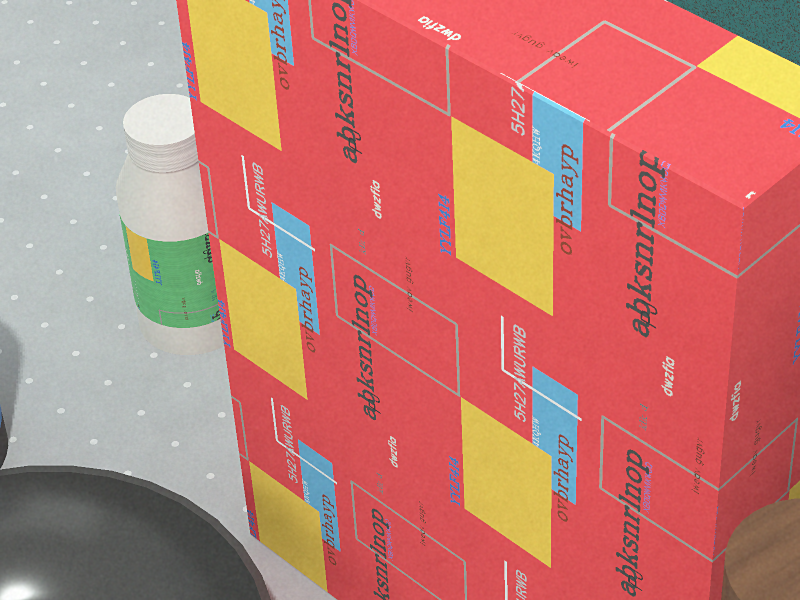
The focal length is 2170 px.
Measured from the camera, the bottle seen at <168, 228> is 80.7cm away.
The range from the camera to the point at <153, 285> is 83.0cm.
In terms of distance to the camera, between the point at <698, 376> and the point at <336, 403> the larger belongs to the point at <336, 403>.
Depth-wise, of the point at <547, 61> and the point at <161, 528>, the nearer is the point at <547, 61>.
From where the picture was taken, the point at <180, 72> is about 98.5cm away.
